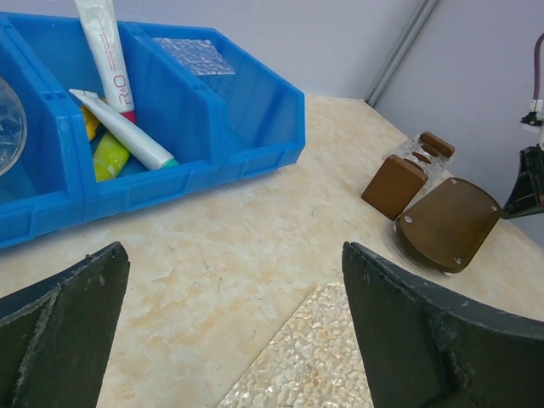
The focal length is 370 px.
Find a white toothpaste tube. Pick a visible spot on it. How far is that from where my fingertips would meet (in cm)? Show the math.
Where the fingertips would meet: at (234, 251), depth: about 14.9 cm
White toothpaste tube: at (97, 16), depth: about 42.9 cm
Forward = object depth - fingertip depth = 42.9 - 14.9 = 28.0 cm
Right of the fingertips: about -16.2 cm
Down from the fingertips: about -24.0 cm
Distance = sqrt(forward^2 + right^2 + down^2) = sqrt(28.0^2 + (-16.2)^2 + (-24.0)^2) = 40.3 cm
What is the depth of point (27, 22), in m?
0.391
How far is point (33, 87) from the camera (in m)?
0.301
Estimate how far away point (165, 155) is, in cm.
41.9
